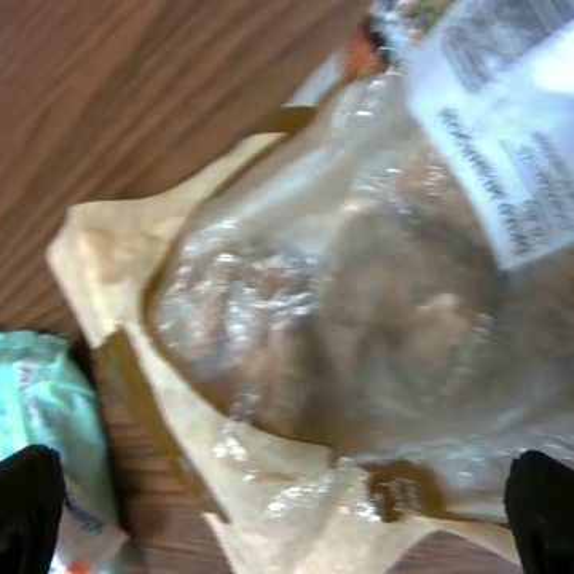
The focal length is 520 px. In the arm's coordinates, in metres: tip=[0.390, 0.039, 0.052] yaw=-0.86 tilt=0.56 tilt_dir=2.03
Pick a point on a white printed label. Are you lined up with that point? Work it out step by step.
White printed label: at (571, 110)
Spot straight below the gripper: (392, 367)
Error right in the image: about 0.033 m
Error up in the image: about 0.065 m
Image right, in the arm's axes = (cos(yaw), sin(yaw)) = (cos(-0.86), sin(-0.86)) = (0.652, -0.758)
Image up, in the arm's axes = (-sin(yaw), cos(yaw)) = (0.758, 0.652)
Move = error right * image right + error up * image up = 0.033 * (0.652, -0.758) + 0.065 * (0.758, 0.652) = (0.071, 0.017) m
Target = tip + move = (0.390, 0.039) + (0.071, 0.017) = (0.461, 0.056) m
Distance to move = sqrt(0.071^2 + 0.017^2) = 0.073 m
Lined up (within 0.02 m)? 0.073 >= 0.02, so no
